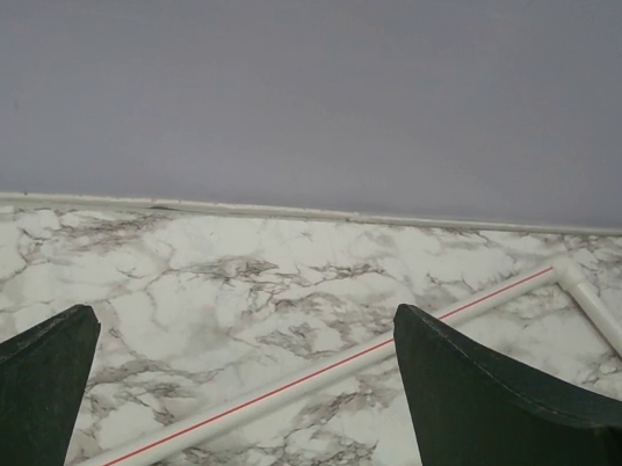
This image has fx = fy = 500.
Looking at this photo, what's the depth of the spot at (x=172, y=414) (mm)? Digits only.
462
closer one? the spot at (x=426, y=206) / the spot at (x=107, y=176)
spot at (x=107, y=176)
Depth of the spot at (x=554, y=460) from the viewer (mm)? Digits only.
71
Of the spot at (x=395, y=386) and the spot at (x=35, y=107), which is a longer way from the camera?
spot at (x=395, y=386)
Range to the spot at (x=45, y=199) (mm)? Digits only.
553
